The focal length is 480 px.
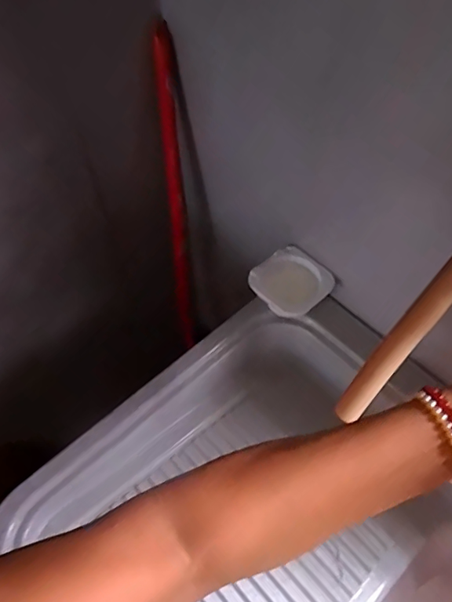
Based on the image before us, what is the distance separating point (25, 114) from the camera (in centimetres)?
60.6

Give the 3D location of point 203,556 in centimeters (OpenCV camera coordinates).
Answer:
(-1.2, 13.7, 25.9)

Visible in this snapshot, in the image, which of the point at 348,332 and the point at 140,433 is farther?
the point at 348,332

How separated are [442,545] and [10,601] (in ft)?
2.050

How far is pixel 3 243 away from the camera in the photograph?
2.410 ft

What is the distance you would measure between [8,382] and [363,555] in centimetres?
65.3

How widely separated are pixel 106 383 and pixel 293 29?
738 millimetres

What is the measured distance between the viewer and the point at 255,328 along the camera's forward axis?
0.684 meters

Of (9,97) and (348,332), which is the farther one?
(348,332)

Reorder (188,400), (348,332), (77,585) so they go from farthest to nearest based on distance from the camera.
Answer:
(348,332) → (188,400) → (77,585)

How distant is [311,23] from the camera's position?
1.859 ft

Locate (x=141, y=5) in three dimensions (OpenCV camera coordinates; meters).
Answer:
(-0.108, -0.379, 0.618)

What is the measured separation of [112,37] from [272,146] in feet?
0.817

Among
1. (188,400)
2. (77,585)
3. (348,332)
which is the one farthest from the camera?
(348,332)

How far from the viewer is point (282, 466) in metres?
0.286

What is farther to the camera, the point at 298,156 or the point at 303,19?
the point at 298,156

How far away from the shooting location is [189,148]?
75.8 centimetres

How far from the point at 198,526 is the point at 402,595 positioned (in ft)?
1.714

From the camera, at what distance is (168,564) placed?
0.250m

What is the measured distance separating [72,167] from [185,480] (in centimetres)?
58.6

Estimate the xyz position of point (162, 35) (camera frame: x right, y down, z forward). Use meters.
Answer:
(-0.081, -0.339, 0.615)

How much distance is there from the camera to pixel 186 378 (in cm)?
63.8

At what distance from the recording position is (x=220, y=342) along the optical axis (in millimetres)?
672
